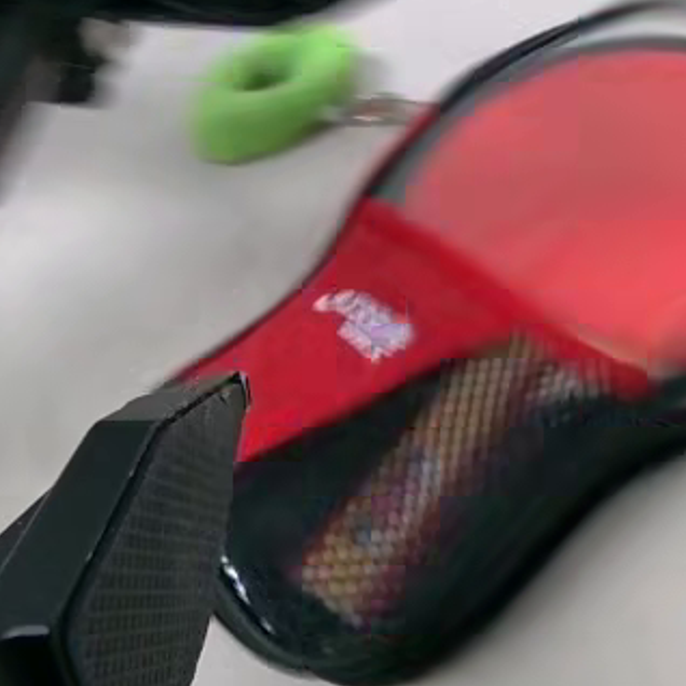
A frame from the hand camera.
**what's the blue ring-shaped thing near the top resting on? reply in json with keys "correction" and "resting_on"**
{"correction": "the ring-shaped thing is green, not blue", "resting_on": "a pale grey or whitish surface"}

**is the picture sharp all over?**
no, much of it is blurry, though the gripper finger at the lower left looks fairly crisp.

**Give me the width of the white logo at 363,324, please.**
1.5 centimeters, roughly.

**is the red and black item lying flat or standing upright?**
it's lying flat on the pale surface.

